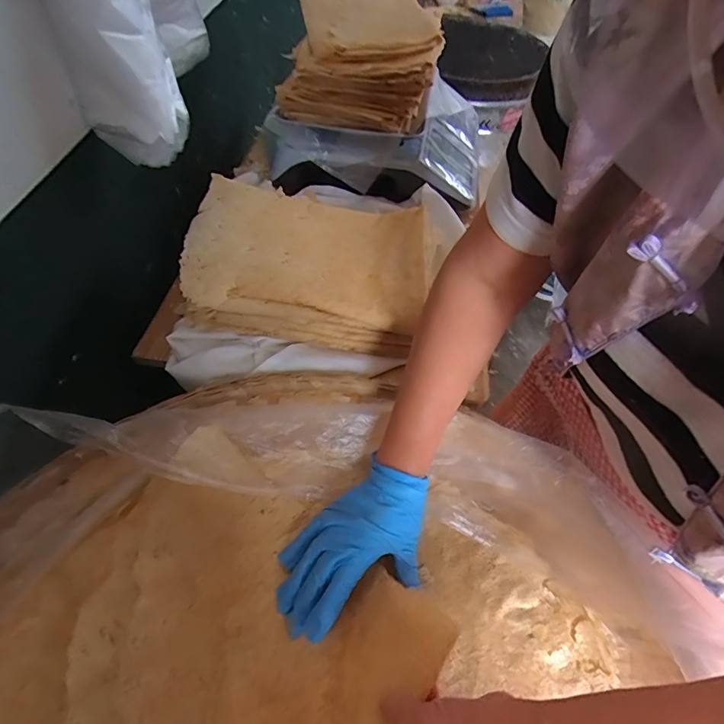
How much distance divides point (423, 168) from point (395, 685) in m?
0.663

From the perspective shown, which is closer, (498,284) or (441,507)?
(498,284)

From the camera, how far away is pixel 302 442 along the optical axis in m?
0.478

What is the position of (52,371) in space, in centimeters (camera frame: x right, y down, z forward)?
(-37.5, 1.2, 53.2)

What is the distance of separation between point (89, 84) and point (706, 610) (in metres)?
0.767

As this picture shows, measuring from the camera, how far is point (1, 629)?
385 mm

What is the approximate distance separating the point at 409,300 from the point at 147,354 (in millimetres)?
341

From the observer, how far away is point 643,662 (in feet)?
1.303

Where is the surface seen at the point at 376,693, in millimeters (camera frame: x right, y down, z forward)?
(11, 263, 348)

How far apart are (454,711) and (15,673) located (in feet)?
1.202

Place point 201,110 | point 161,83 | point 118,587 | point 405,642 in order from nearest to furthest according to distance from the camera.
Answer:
1. point 405,642
2. point 118,587
3. point 161,83
4. point 201,110

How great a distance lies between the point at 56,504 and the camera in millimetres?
437

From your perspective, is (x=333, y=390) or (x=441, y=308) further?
(x=333, y=390)

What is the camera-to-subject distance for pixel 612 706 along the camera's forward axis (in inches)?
11.17

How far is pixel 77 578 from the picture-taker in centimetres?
41.8

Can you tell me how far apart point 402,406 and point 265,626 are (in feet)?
0.781

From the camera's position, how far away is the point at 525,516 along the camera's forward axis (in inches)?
18.42

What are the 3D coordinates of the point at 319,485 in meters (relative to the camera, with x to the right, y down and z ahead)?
(-0.045, 0.132, 0.469)

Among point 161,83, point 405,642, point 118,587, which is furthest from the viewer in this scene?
point 161,83

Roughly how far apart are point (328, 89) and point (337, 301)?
361 mm

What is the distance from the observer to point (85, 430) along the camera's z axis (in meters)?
0.389

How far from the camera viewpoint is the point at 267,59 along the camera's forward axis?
1.107 meters

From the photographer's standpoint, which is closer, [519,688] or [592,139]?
[592,139]
